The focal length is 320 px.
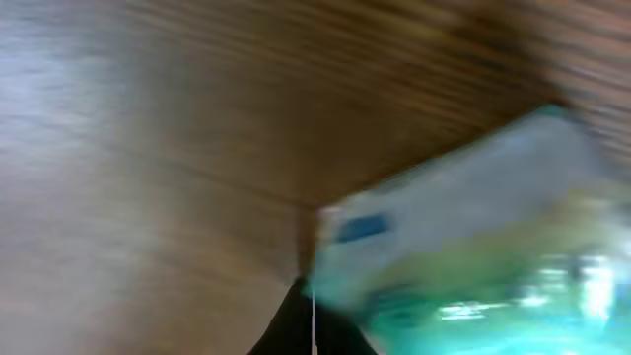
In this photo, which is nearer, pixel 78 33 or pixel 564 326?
pixel 78 33

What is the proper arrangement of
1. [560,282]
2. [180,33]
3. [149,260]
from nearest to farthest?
[180,33] < [560,282] < [149,260]

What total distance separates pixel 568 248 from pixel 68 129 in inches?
4.94

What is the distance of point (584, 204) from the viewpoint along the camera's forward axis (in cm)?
7.1

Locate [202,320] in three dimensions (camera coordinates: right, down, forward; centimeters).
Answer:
(-4.2, 5.5, 12.1)

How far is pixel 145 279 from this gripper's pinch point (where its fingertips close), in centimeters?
6.0

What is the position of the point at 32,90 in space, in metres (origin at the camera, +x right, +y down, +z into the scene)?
(-0.064, -0.020, 0.072)

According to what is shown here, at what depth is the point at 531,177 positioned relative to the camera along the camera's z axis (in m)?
0.070

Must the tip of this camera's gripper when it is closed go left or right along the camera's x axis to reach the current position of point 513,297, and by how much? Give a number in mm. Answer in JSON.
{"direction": "right", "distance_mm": 55}

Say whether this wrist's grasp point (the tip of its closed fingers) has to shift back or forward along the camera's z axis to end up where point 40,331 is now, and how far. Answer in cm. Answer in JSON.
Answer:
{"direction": "forward", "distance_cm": 5.0}

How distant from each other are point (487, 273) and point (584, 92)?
0.160 ft

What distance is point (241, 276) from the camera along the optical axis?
0.102 m

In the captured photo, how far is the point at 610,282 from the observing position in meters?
0.081

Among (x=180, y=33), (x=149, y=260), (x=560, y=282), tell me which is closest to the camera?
(x=180, y=33)

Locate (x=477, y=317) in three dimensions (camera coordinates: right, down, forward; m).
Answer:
(0.048, 0.041, 0.093)

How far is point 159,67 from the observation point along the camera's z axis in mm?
65

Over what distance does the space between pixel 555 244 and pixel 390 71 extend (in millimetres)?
60

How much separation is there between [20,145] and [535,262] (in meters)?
0.136

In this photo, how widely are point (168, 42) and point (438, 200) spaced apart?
6.7cm

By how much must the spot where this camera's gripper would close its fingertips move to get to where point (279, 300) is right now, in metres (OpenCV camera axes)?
(-0.011, 0.007, 0.012)

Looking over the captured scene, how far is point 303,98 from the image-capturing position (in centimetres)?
6.6

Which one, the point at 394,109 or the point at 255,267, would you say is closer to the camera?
the point at 394,109

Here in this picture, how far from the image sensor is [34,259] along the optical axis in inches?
4.39

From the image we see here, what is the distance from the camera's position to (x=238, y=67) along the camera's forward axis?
64 millimetres

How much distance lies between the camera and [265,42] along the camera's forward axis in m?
0.060

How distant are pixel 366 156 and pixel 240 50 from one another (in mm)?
34
